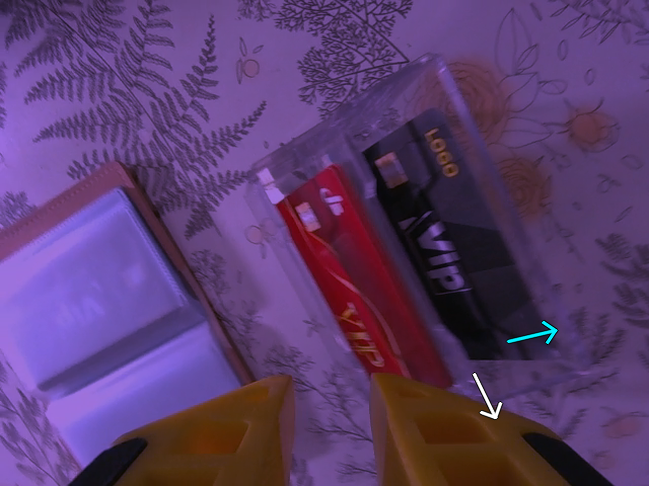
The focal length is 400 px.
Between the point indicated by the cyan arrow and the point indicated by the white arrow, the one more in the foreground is the point indicated by the white arrow.
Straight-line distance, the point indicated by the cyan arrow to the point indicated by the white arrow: 61 millimetres.
